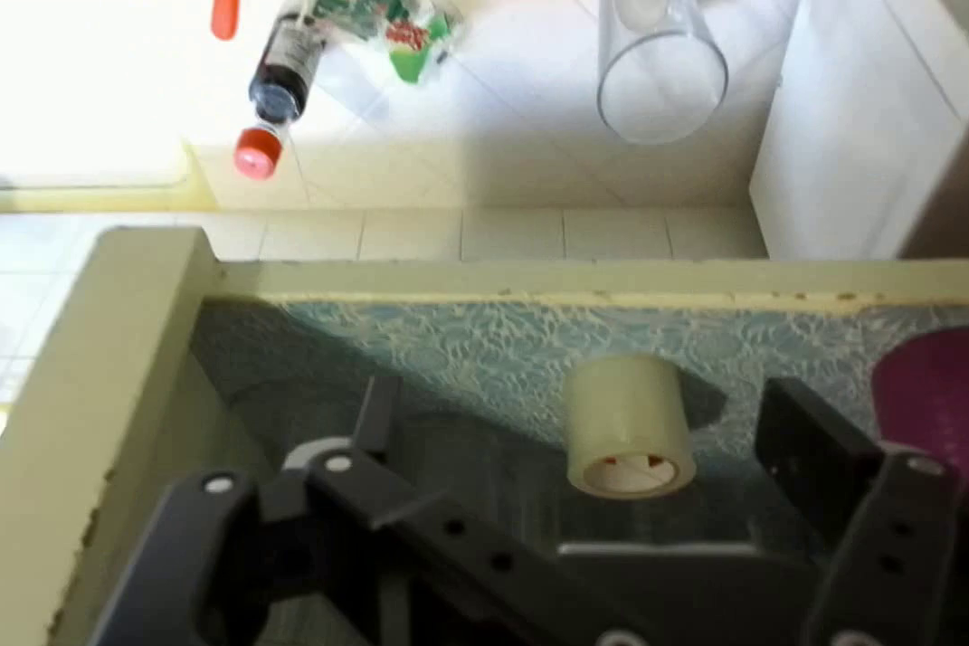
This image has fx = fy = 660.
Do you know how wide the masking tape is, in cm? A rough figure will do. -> about 6 centimeters
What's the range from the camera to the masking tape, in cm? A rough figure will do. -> about 31 centimeters
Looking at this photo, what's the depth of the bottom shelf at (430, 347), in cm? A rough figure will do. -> about 32 centimeters
